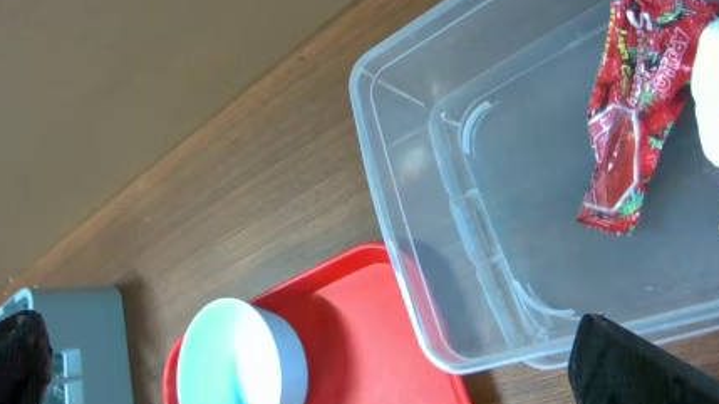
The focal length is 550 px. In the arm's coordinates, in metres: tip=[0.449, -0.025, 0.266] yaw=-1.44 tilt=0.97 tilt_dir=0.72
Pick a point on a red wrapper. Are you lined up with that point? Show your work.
Red wrapper: at (659, 17)
Going straight down, the gripper lands at: (626, 330)
Offset right in the picture ≈ 0.048 m
Offset up in the picture ≈ 0.162 m
Picture right, in the arm's axes = (cos(yaw), sin(yaw)) = (cos(-1.44), sin(-1.44)) = (0.130, -0.991)
Picture up, in the arm's axes = (-sin(yaw), cos(yaw)) = (0.991, 0.130)
Move = offset right · picture right + offset up · picture up = 0.048 · (0.130, -0.991) + 0.162 · (0.991, 0.130) = (0.167, -0.027) m
Target = tip + move = (0.449, -0.025) + (0.167, -0.027) = (0.616, -0.052) m
Distance to move = √(0.167² + (-0.027)²) = 0.169 m
Lined up (within 0.02 m)? 0.169 ≥ 0.02, so no
